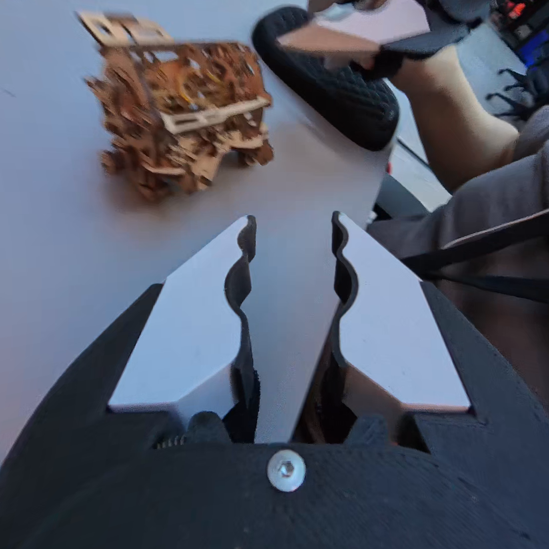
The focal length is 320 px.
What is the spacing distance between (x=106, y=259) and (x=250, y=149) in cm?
10.8

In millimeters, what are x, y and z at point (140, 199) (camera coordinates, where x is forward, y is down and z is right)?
(197, -47, -81)

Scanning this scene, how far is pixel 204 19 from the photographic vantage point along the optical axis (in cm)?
27.9

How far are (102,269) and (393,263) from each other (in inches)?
5.85

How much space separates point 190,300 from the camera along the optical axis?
0.091m

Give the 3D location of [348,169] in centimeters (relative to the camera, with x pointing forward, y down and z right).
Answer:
(30.4, -10.5, 7.3)

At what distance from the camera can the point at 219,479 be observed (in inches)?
2.09

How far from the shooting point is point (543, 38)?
4082 millimetres

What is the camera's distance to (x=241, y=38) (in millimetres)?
294

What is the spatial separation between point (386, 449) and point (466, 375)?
27 mm

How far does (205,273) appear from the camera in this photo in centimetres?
10.0

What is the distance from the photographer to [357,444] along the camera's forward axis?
5.8 cm

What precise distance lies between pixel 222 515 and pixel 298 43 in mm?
224

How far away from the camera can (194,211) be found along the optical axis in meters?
0.211

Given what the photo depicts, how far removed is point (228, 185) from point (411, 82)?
0.688 feet

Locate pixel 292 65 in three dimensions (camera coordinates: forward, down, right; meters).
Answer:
(0.291, -0.202, 0.017)

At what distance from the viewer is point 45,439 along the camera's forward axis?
0.210 ft
